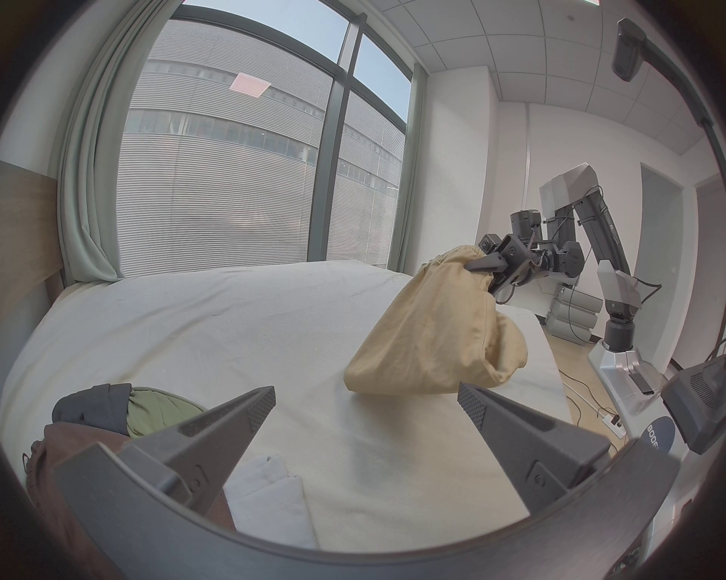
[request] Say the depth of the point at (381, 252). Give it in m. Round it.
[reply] approximately 2.10 meters
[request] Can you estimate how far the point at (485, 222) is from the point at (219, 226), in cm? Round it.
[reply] approximately 245 centimeters
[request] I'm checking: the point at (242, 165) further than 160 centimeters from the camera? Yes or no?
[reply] no
